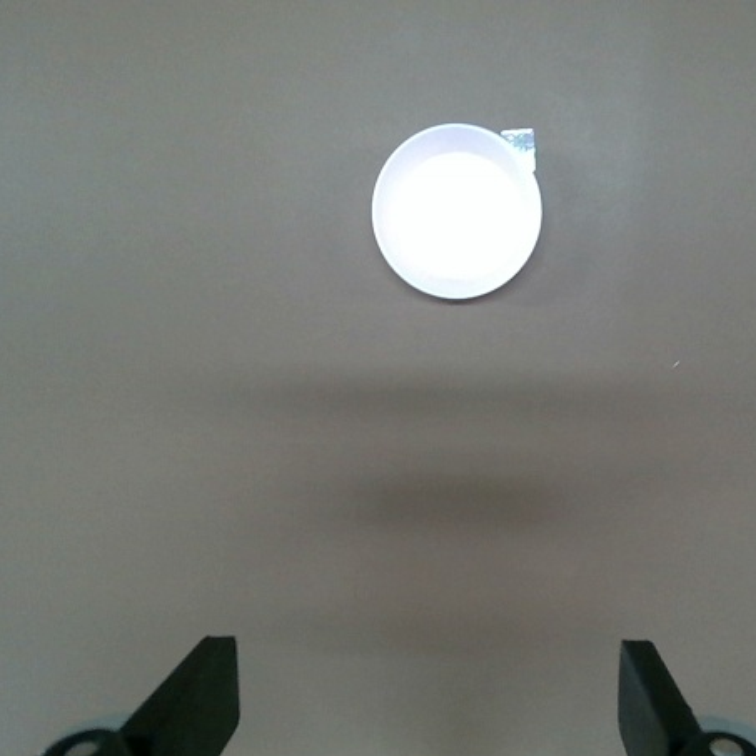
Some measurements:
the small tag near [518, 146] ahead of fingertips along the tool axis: 0.334 m
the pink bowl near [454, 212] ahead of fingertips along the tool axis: 0.340 m
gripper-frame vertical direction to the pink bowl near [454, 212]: up
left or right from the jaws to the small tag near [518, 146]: right
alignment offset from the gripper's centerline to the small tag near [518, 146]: right 0.044 m; up 0.227 m
